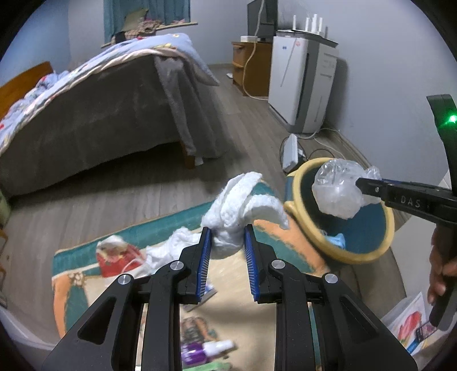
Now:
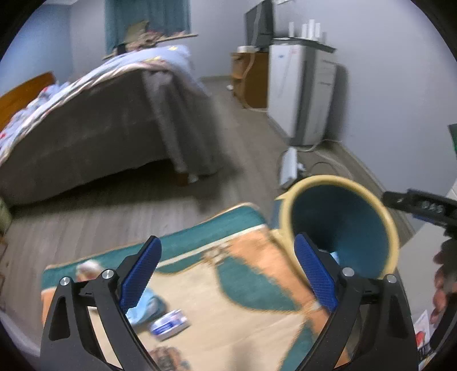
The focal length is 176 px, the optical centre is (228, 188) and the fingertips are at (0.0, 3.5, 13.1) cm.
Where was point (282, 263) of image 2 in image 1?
[296, 230]
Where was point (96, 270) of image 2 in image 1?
[120, 246]
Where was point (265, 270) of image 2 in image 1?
[282, 236]
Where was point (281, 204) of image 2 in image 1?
[292, 180]
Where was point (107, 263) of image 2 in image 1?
[130, 238]
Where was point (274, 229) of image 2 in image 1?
[286, 201]
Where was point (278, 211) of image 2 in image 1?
[290, 186]
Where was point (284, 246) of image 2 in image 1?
[296, 216]
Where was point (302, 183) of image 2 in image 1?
[309, 163]
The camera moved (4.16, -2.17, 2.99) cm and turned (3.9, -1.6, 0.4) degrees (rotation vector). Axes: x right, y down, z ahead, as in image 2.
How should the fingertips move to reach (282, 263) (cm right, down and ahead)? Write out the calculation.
Match in image 1: (296, 230)
Lens distortion: significant, but it mostly cancels in the depth
Without the rotation = (296, 230) rotated by (-3.9, 1.6, -0.4) degrees = (303, 243)
Parallax in x = 303 − 282 = 21 px
Pixels from centre = 303 − 228 = 75 px
Depth = (focal length × move right − pixels from centre × move ahead) / parallax = (176 × 4.16 − 75 × 2.99) / 21 = (732.16 − 224.25) / 21 = 507.91 / 21 = 24.2 cm
Right of the camera ≈ 8.2 cm
Down from the camera ≈ 11.4 cm
From the fingertips = (right, down, depth) − fingertips = (8.2, 11.4, 24.2) − (0.0, 3.5, 13.1) = (8.2, 7.9, 11.1) cm
Would closing now pinch that exact spot? no
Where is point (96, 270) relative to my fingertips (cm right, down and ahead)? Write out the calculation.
Match in image 1: (120, 246)
Lens distortion: too large to triangulate
Depth ≈ 18.4 cm
Right of the camera ≈ -19.5 cm
Down from the camera ≈ 12.1 cm
From the fingertips = (right, down, depth) − fingertips = (-19.5, 12.1, 18.4) − (0.0, 3.5, 13.1) = (-19.5, 8.6, 5.3) cm
Would closing now pinch that exact spot? no
